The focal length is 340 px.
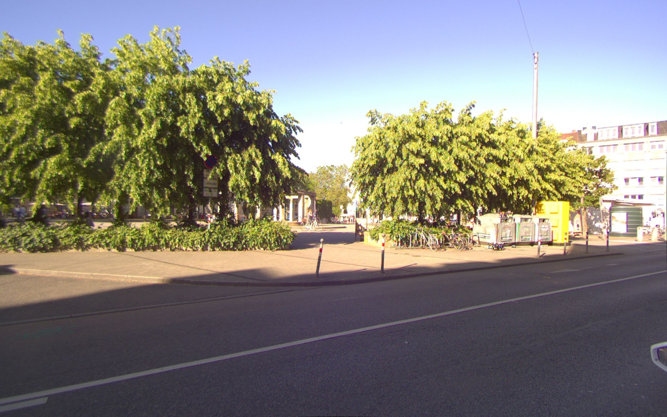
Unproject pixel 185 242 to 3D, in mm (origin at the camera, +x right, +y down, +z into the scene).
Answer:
(-5808, 1153, 13185)

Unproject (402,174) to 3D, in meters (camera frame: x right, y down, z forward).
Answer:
(2.95, -1.55, 15.16)

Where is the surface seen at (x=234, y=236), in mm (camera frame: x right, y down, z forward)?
(-4058, 971, 13621)

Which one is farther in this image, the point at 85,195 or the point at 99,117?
the point at 85,195

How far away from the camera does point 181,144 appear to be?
12484mm

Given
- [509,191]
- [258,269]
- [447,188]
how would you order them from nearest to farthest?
[258,269]
[447,188]
[509,191]

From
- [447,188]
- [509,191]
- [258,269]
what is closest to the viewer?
[258,269]

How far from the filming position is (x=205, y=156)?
1345 centimetres

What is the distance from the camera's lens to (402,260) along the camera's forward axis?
447 inches

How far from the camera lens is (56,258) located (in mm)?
10239

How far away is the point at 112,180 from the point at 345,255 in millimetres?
8610

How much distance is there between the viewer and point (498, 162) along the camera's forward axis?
60.9 ft

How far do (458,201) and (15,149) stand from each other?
1740 centimetres

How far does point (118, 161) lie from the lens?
41.8 ft

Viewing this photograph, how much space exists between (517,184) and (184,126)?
671 inches

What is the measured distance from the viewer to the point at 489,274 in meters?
9.10

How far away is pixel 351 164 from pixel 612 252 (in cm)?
1271

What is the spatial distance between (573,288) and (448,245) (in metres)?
9.11

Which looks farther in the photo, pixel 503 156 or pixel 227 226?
pixel 503 156

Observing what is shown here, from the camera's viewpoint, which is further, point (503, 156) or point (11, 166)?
point (503, 156)

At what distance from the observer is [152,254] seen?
37.9ft

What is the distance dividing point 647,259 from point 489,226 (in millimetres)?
5948

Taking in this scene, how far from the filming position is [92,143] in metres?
11.6
